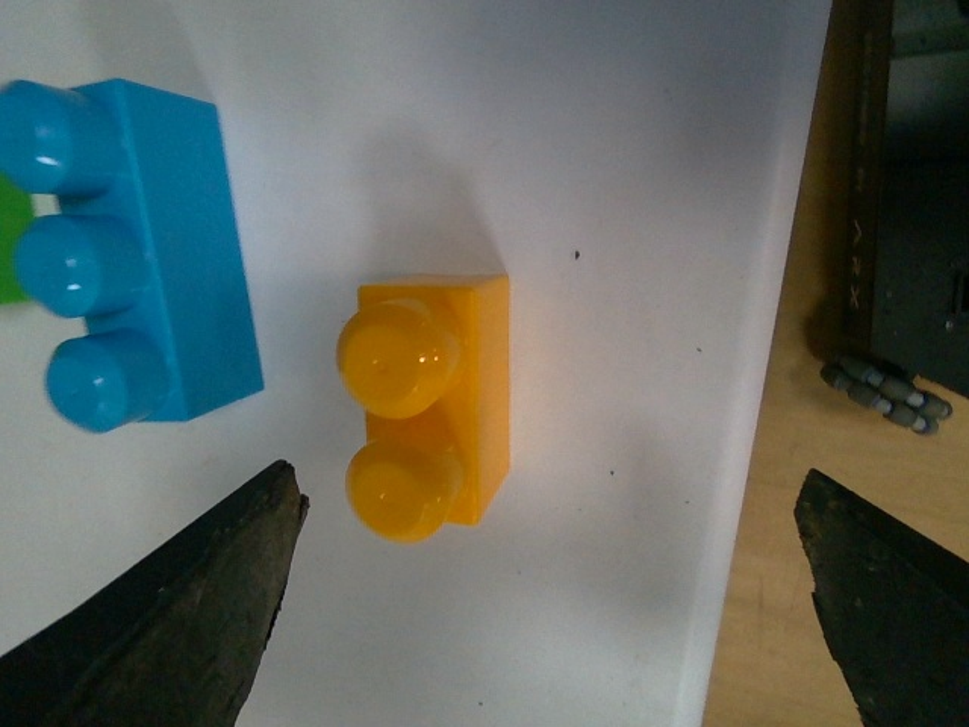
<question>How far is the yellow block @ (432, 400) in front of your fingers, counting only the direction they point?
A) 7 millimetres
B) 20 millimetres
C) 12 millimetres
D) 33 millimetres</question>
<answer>D</answer>
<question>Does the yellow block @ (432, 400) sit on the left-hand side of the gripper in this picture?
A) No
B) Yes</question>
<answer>B</answer>
